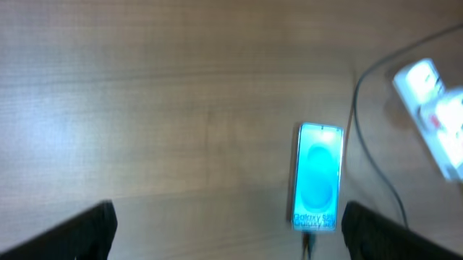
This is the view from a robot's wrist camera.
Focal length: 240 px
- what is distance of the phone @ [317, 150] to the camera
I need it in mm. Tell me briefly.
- The camera is separated from the phone @ [317, 150] by 331 mm.
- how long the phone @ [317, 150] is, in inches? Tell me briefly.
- The physical length of the phone @ [317, 150] comes to roughly 5.9 in.
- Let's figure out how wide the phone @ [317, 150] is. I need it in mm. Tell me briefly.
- Width-wise, the phone @ [317, 150] comes in at 72 mm.
